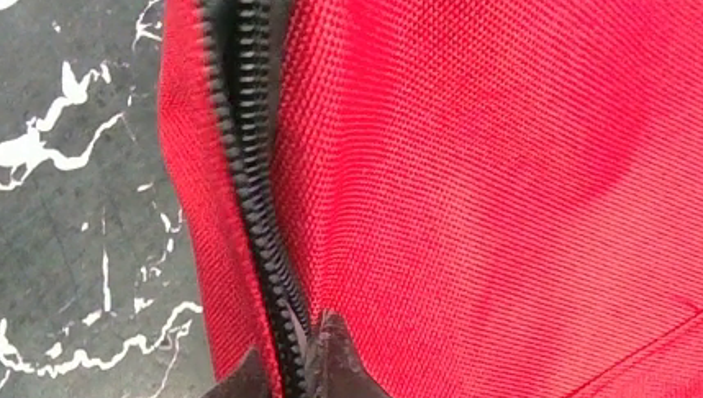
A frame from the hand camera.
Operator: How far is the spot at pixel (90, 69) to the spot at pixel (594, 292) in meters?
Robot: About 0.163 metres
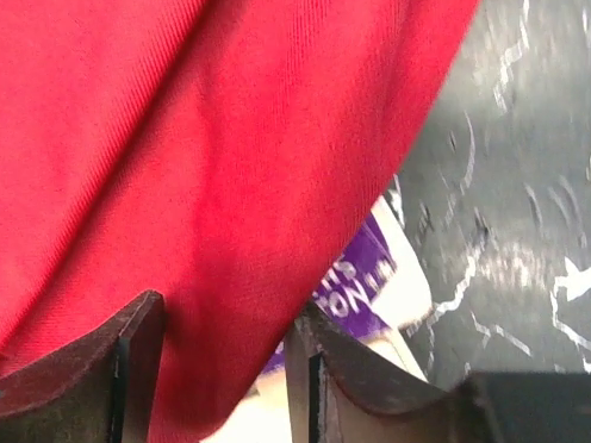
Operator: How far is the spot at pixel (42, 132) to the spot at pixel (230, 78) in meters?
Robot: About 0.078 metres
